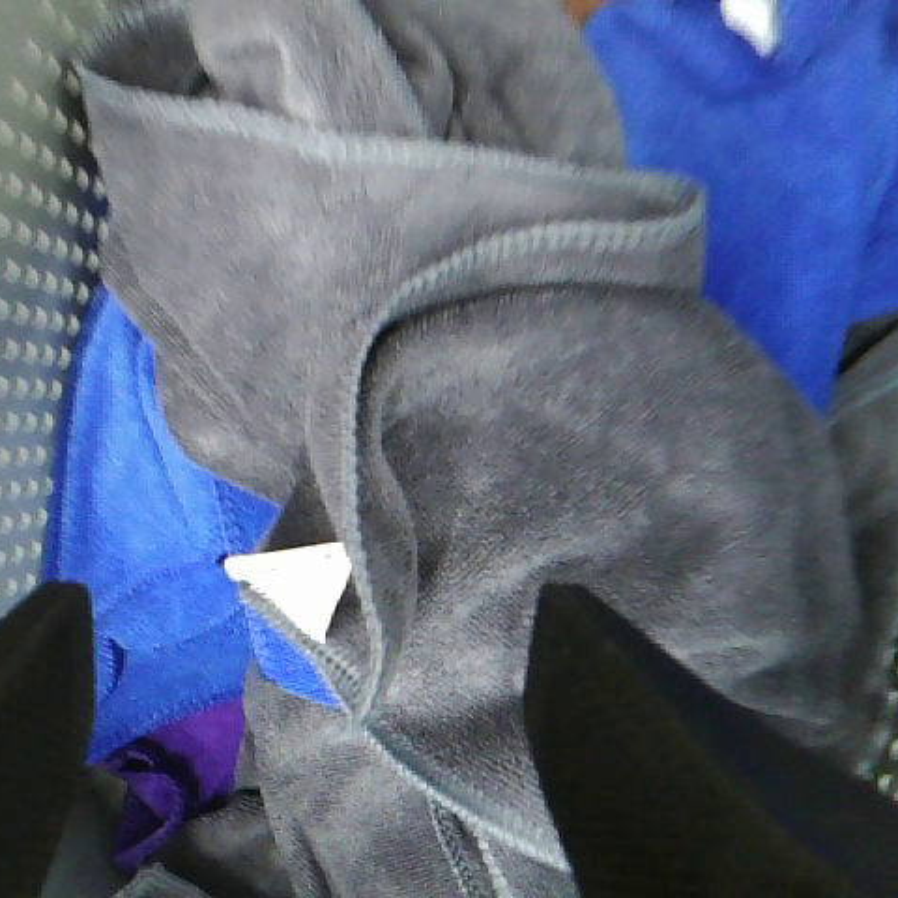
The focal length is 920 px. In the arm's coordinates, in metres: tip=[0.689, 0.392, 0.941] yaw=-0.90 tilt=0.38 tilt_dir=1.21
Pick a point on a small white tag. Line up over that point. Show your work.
Small white tag: at (300, 586)
Spot straight below the gripper: (359, 575)
Gap right in the image ≈ -0.016 m
Gap up in the image ≈ -0.009 m
Image right, in the arm's axes = (cos(yaw), sin(yaw)) = (cos(-0.90), sin(-0.90)) = (0.622, -0.783)
Image up, in the arm's axes = (-sin(yaw), cos(yaw)) = (0.783, 0.622)
Move = gap right × image right + gap up × image up = -0.016 × (0.622, -0.783) + (-0.009) × (0.783, 0.622) = (-0.017, 0.007) m
Goal = tip + move = (0.689, 0.392) + (-0.017, 0.007) = (0.672, 0.399) m
Distance to move = √((-0.017)² + 0.007²) = 0.018 m
Lined up to begin with (within 0.02 m)? 0.018 < 0.02, so yes
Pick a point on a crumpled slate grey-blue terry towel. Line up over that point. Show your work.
Crumpled slate grey-blue terry towel: at (560, 470)
Spot straight below the gripper: (359, 575)
Gap right in the image ≈ 0.038 m
Gap up in the image ≈ 0.016 m
Image right, in the arm's axes = (cos(yaw), sin(yaw)) = (cos(-0.90), sin(-0.90)) = (0.622, -0.783)
Image up, in the arm's axes = (-sin(yaw), cos(yaw)) = (0.783, 0.622)
Move = gap right × image right + gap up × image up = 0.038 × (0.622, -0.783) + 0.016 × (0.783, 0.622) = (0.036, -0.020) m
Goal = tip + move = (0.689, 0.392) + (0.036, -0.020) = (0.725, 0.372) m
Distance to move = √(0.036² + (-0.020)²) = 0.041 m
Lined up to begin with (within 0.02 m)? 0.041 ≥ 0.02, so no
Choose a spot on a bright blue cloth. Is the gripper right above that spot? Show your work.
Bright blue cloth: at (139, 543)
Spot straight below the gripper: (359, 575)
Gap right in the image ≈ -0.087 m
Gap up in the image ≈ -0.020 m, ignoring height (the point only appears above the landing spot because of the viewpoint)
Image right, in the arm's axes = (cos(yaw), sin(yaw)) = (cos(-0.90), sin(-0.90)) = (0.622, -0.783)
Image up, in the arm's axes = (-sin(yaw), cos(yaw)) = (0.783, 0.622)
Move = gap right × image right + gap up × image up = -0.087 × (0.622, -0.783) + (-0.020) × (0.783, 0.622) = (-0.070, 0.056) m
Goal = tip + move = (0.689, 0.392) + (-0.070, 0.056) = (0.619, 0.448) m
Distance to move = √((-0.070)² + 0.056²) = 0.090 m
Lined up (within 0.02 m)? 0.090 ≥ 0.02, so no
